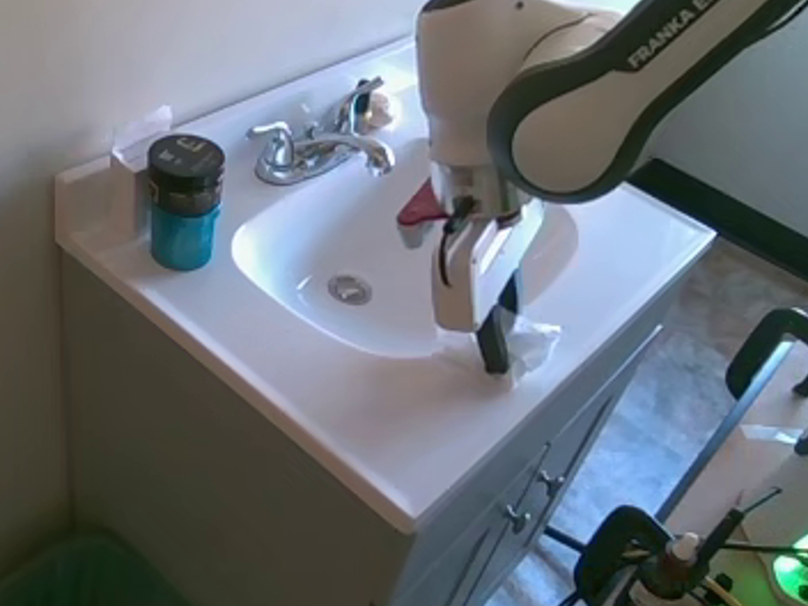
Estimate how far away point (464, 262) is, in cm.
70.9
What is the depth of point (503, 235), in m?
0.77
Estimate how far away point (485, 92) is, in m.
0.68
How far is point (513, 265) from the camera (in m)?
0.79
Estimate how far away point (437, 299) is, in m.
0.73
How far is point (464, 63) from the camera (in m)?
0.67
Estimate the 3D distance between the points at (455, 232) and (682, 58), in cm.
21.5
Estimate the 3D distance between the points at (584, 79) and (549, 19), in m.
0.11
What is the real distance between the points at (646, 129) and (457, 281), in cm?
19.3
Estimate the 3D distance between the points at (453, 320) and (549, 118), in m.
0.20
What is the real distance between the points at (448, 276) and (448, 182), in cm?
8.0
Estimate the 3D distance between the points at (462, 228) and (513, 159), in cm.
12.3
